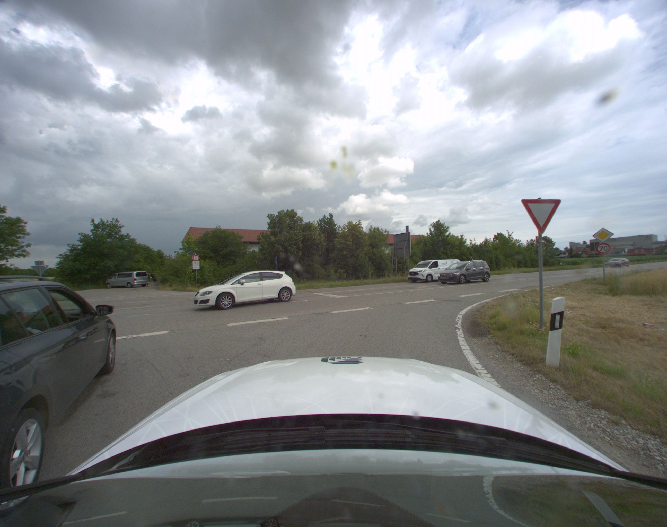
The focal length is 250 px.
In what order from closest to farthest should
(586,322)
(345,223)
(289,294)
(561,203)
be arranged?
(561,203) < (586,322) < (289,294) < (345,223)

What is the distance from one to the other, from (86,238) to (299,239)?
2713 cm

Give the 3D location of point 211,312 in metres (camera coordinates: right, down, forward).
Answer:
(-4.52, 1.77, 8.92)

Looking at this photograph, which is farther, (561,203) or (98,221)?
(98,221)

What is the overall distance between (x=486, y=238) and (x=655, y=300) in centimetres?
4163

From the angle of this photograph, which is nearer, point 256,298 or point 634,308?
point 634,308

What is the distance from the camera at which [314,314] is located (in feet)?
25.2

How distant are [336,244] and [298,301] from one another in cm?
2028

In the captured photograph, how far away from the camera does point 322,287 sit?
1981 centimetres

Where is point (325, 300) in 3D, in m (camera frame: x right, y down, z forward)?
(-0.55, 1.69, 11.13)

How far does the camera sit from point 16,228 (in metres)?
19.5

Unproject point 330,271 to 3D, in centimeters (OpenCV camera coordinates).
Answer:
(-95, 115, 3109)

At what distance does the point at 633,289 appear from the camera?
34.6 feet

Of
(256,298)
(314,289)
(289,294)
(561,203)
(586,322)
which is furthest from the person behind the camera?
(314,289)

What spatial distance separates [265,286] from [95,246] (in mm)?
34657

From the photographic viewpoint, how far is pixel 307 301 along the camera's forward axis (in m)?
10.9

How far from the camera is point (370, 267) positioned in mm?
30904

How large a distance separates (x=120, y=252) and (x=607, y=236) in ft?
152

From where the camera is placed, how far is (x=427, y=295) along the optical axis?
11.3m

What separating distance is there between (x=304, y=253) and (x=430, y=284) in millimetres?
14874

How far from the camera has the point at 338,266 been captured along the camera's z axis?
33.6m

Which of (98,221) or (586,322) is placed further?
(98,221)

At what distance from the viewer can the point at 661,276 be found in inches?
426
